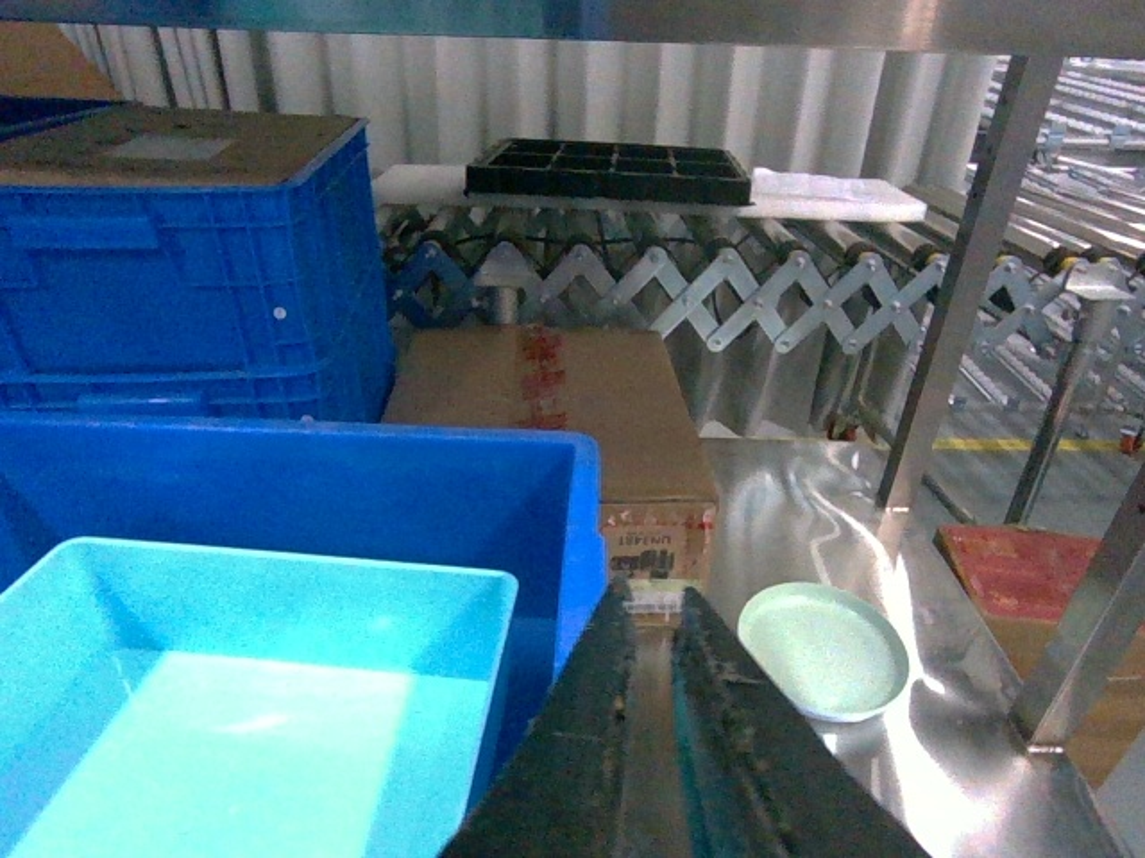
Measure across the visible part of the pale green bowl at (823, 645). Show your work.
Real size: about 18.2 cm
Edges: (766, 588), (885, 707)
Apparent size = sqrt((885 - 766)^2 + (707 - 588)^2) = 168 px
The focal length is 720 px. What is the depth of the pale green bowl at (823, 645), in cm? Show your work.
Distance = focal length * real size / apparent size = 720 * 18.2 / 168 = 78.0 cm
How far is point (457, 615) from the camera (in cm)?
49.1
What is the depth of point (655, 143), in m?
1.561
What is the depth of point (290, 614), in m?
0.506
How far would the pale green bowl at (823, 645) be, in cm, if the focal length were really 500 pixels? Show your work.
Distance = focal length * real size / apparent size = 500 * 18.2 / 168 = 54.2 cm
